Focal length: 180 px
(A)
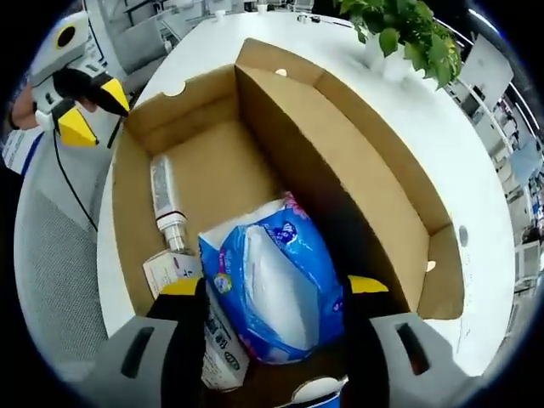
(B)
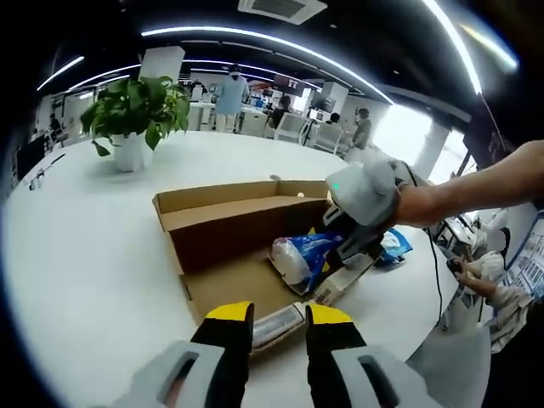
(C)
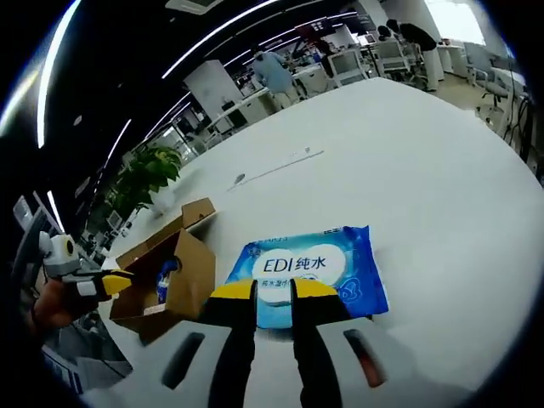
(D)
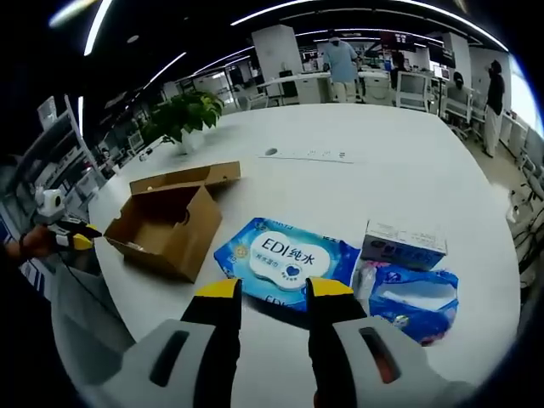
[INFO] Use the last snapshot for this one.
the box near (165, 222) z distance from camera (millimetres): 402
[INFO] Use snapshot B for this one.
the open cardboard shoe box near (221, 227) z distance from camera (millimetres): 227
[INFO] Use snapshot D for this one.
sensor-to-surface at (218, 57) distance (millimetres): 4331
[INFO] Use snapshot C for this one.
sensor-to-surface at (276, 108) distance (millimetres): 3156
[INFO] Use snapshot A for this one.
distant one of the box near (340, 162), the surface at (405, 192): surface at (405, 192)
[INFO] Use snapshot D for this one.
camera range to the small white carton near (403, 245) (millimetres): 164
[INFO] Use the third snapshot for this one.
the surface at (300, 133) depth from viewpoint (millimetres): 533
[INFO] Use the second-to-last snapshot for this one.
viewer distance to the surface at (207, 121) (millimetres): 5138
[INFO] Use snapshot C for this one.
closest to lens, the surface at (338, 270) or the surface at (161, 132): surface at (338, 270)
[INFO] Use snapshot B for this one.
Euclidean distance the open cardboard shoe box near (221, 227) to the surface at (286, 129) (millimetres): 2656
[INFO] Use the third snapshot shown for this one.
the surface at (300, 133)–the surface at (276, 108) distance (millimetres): 3067
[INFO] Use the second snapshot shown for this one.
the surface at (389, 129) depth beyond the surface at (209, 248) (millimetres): 3512
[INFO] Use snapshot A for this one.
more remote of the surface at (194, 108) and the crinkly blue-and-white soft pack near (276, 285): surface at (194, 108)
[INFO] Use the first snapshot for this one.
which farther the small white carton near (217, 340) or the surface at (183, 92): surface at (183, 92)
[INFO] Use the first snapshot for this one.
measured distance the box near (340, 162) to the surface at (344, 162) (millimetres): 7
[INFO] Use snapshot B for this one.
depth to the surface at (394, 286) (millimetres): 326
